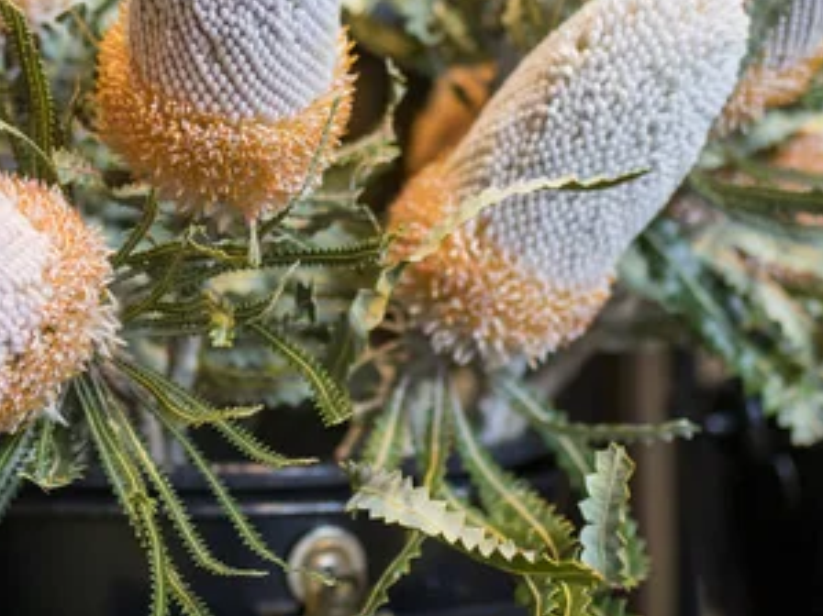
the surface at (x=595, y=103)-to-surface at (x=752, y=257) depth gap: 17 cm
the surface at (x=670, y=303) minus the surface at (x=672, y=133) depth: 15 cm
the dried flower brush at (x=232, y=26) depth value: 74 cm
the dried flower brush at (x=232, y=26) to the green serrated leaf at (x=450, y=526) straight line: 15 cm
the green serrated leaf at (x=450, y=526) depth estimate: 77 cm
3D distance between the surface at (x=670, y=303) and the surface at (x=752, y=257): 4 cm
